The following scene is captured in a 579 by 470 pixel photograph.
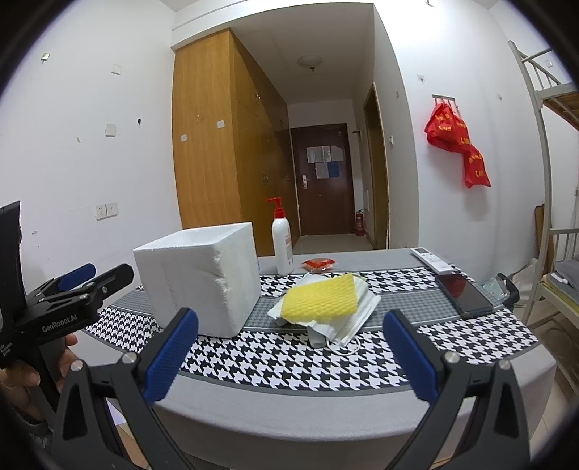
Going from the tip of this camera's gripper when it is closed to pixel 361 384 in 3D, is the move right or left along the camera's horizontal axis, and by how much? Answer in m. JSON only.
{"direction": "right", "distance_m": 0.085}

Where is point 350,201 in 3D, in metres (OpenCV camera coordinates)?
(1.097, -0.806, 3.891)

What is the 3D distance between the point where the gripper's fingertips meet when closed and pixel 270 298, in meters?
0.35

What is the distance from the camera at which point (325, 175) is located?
151.35 inches

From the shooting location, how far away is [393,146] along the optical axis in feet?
5.37

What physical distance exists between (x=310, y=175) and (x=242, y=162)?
243.3cm

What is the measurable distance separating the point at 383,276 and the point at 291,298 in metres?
0.27

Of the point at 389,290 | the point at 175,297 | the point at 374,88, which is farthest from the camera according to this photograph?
the point at 374,88

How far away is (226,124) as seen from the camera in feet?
4.80

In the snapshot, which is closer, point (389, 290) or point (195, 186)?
point (389, 290)

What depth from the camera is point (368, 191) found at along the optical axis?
10.493 feet

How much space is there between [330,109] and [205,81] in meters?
2.81

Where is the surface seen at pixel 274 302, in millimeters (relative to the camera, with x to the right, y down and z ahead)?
(-31, 111, 432)

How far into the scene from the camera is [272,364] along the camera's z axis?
0.27 m

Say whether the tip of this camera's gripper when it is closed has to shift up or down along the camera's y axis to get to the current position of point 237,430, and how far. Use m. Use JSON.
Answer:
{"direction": "down", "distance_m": 0.161}

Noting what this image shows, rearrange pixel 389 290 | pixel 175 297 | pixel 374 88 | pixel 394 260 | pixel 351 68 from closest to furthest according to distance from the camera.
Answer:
pixel 175 297, pixel 389 290, pixel 394 260, pixel 374 88, pixel 351 68

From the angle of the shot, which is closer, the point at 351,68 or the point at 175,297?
the point at 175,297

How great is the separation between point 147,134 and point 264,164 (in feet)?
4.12

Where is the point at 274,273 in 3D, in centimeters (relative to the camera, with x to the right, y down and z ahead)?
(-4.2, 7.4, 59.8)

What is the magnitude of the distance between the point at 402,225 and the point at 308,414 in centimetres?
179.2

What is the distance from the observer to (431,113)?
1070mm

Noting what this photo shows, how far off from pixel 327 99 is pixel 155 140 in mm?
3264

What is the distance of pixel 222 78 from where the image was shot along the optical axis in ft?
4.43

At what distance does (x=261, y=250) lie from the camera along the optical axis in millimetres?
2050

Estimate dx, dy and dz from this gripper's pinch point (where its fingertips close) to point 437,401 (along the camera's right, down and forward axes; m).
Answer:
(0.043, 0.010, -0.086)

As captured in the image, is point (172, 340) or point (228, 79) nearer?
point (172, 340)

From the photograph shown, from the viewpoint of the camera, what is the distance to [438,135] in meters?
1.03
